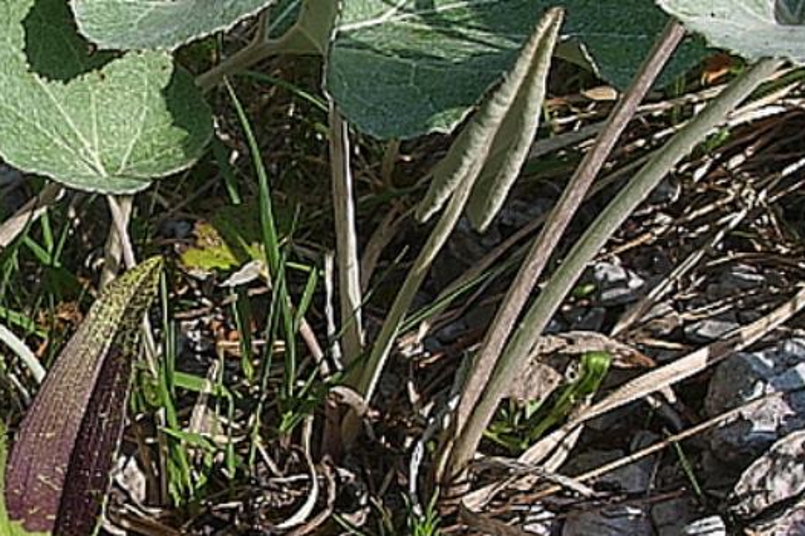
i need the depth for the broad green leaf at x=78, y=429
~24.1 inches
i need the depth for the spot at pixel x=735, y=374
~26.2 inches
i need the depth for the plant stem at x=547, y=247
~23.9 inches
